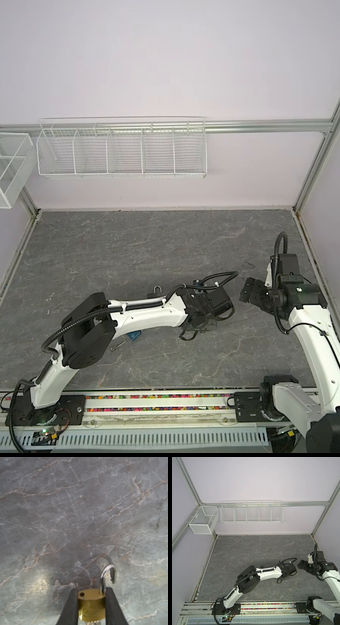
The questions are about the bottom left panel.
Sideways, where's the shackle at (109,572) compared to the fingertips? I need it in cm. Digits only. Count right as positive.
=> 2.1
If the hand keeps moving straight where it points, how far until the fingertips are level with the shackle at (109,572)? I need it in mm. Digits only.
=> 15
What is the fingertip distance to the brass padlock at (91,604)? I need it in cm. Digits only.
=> 0.8
